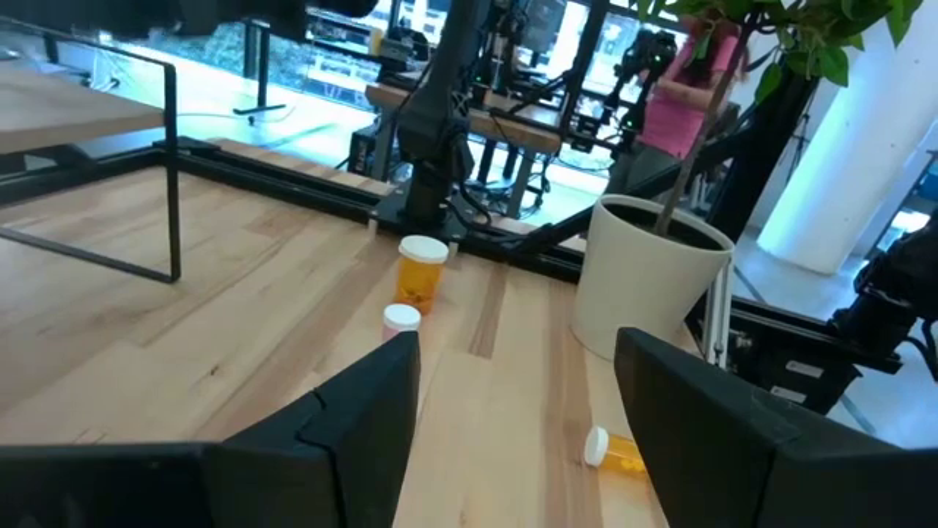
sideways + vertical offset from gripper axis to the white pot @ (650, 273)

14.5 centimeters right, 9.2 centimeters down

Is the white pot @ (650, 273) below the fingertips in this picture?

no

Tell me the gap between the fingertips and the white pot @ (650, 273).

roughly 34.3 centimeters

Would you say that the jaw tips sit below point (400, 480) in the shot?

no

